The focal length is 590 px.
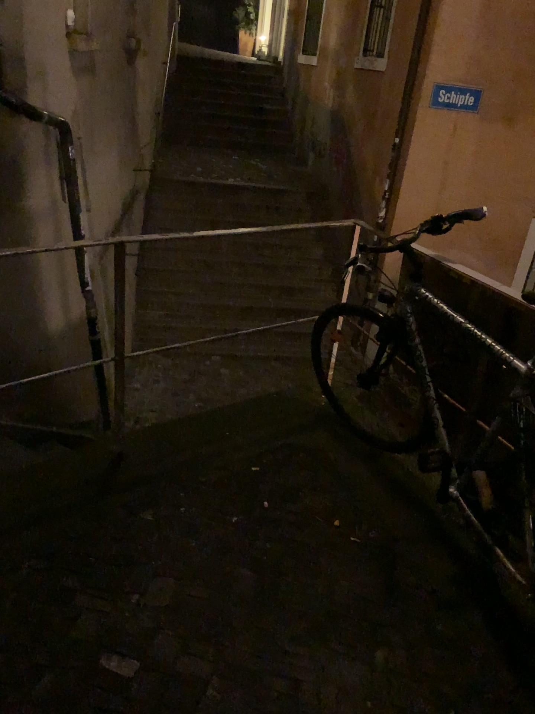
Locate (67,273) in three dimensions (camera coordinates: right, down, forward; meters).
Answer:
(-1.33, -0.51, 3.94)

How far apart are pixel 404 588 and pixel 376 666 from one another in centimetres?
32

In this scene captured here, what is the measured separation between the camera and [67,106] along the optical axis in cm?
385

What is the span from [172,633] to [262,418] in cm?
121

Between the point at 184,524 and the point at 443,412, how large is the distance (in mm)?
1060

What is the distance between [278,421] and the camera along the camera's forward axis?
2.75 m

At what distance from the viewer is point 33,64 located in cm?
317

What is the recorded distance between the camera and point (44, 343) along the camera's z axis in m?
3.77

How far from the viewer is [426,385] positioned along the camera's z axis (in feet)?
7.48

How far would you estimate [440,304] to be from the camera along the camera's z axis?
2213mm

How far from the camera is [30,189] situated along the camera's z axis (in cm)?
336

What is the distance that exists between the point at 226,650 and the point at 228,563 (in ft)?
1.04

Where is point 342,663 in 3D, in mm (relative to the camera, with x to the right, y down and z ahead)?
(213, 877, 1649)

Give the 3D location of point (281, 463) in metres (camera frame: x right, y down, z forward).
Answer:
(0.06, 0.48, 2.47)

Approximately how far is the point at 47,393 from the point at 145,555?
249 centimetres

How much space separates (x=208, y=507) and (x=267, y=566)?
0.34m

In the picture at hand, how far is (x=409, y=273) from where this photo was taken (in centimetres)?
233

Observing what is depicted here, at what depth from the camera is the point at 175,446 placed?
250cm
